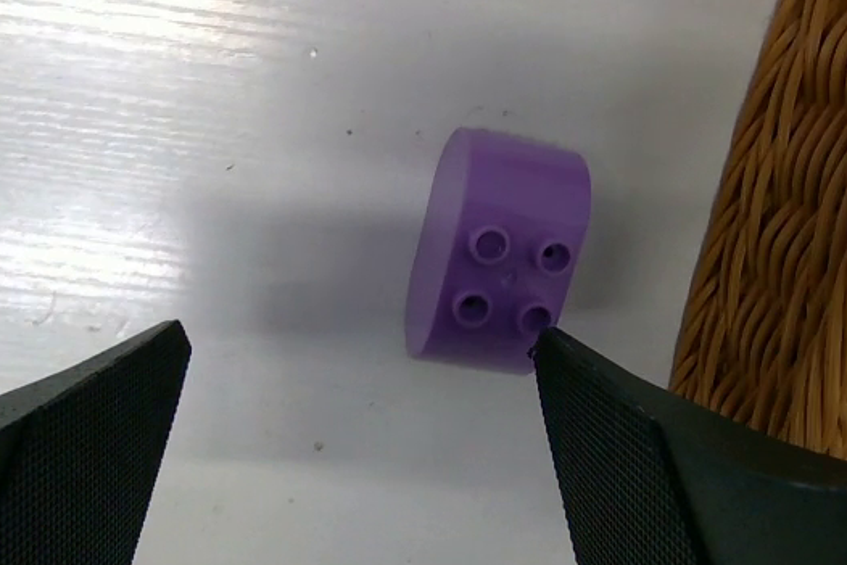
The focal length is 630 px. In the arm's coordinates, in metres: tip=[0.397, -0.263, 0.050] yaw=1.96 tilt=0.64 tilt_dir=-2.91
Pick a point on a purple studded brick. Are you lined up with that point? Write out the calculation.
Purple studded brick: pixel (496, 255)
Spot straight below the gripper: (348, 288)
Offset right in the picture ≈ 0.032 m
Offset up in the picture ≈ 0.019 m
Picture right, in the arm's axes = (cos(yaw), sin(yaw)) = (cos(1.96), sin(1.96)) = (-0.379, 0.925)
Picture up, in the arm's axes = (-sin(yaw), cos(yaw)) = (-0.925, -0.379)
Move = offset right × picture right + offset up × picture up = 0.032 × (-0.379, 0.925) + 0.019 × (-0.925, -0.379) = (-0.030, 0.022) m
Goal = tip + move = (0.397, -0.263) + (-0.030, 0.022) = (0.367, -0.241) m
Length of the move = √((-0.030)² + 0.022²) = 0.037 m
Lined up (within 0.02 m)? 0.037 ≥ 0.02, so no
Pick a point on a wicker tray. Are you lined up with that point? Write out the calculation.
Wicker tray: pixel (802, 195)
Spot straight below the gripper: (348, 288)
Offset right in the picture ≈ 0.115 m
Offset up in the picture ≈ 0.032 m
Picture right, in the arm's axes = (cos(yaw), sin(yaw)) = (cos(1.96), sin(1.96)) = (-0.379, 0.925)
Picture up, in the arm's axes = (-sin(yaw), cos(yaw)) = (-0.925, -0.379)
Move = offset right × picture right + offset up × picture up = 0.115 × (-0.379, 0.925) + 0.032 × (-0.925, -0.379) = (-0.073, 0.094) m
Goal = tip + move = (0.397, -0.263) + (-0.073, 0.094) = (0.324, -0.169) m
Length of the move = √((-0.073)² + 0.094²) = 0.119 m
Lined up (within 0.02 m)? 0.119 ≥ 0.02, so no
